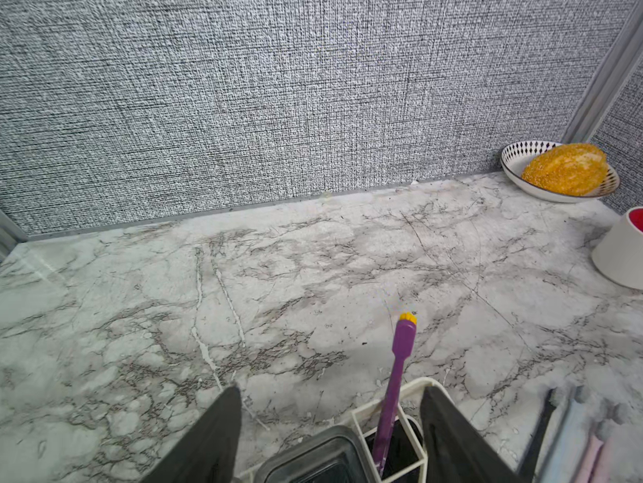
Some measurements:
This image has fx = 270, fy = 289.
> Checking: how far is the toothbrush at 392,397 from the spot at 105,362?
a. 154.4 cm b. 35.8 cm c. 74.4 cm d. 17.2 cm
b. 35.8 cm
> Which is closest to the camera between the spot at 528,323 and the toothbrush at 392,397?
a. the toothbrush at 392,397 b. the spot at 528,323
a. the toothbrush at 392,397
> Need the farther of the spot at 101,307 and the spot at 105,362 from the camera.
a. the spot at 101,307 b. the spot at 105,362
a. the spot at 101,307
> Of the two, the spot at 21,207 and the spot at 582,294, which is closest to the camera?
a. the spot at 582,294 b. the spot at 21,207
a. the spot at 582,294
